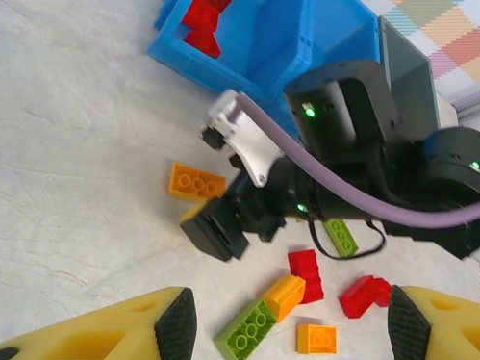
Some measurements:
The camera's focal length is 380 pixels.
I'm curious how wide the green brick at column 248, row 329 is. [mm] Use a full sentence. In reality, the green brick at column 248, row 329 is 36 mm wide.
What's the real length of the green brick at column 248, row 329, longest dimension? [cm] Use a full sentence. The object referred to as the green brick at column 248, row 329 is roughly 6.6 cm long.
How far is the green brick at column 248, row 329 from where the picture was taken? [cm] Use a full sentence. The range from the camera to the green brick at column 248, row 329 is 39.6 cm.
